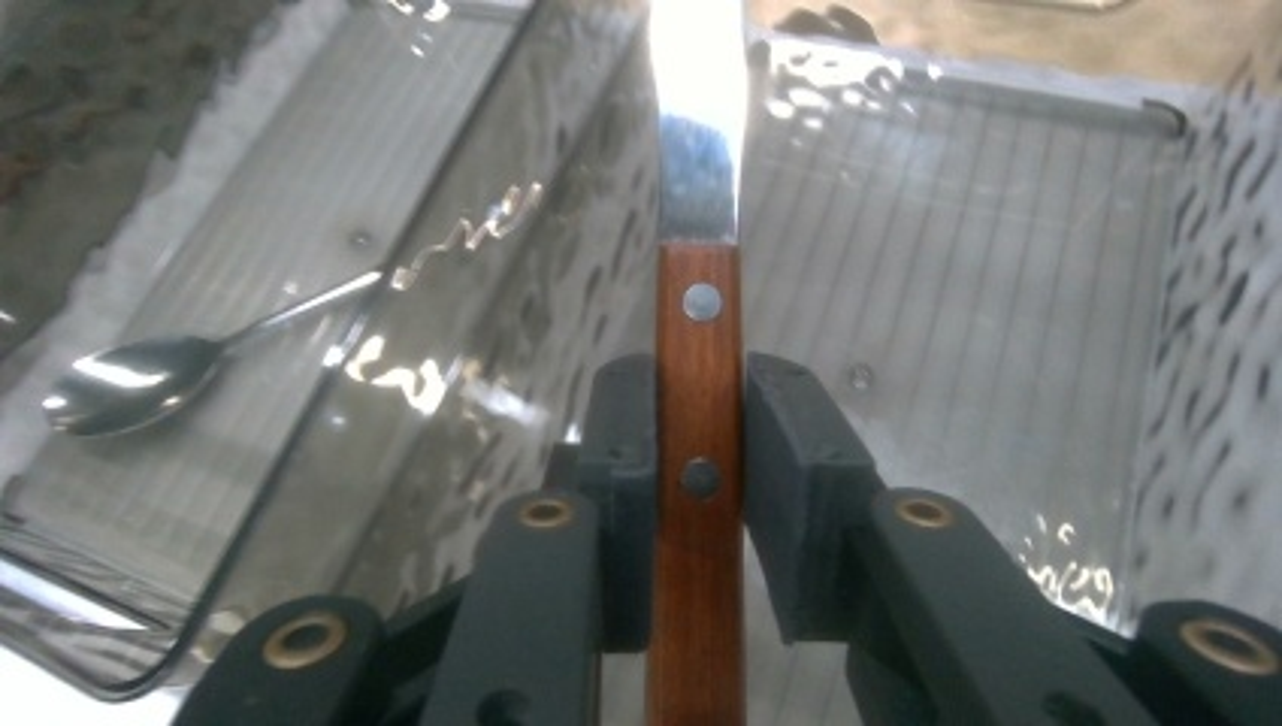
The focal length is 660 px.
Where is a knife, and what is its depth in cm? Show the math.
Pixel: (699, 452)
Endpoints: (658, 362), (740, 363)
Size in pixels = sqrt((740 - 658)^2 + (363 - 362)^2) = 82 px
True size: about 1.1 cm
Distance = focal length * true size / size in pixels = 660 * 1.1 / 82 = 8.9 cm
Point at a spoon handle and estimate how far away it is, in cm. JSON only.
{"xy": [337, 294], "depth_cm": 23.2}
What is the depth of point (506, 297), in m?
0.139
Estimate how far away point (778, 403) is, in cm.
8.2
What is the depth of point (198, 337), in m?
0.231
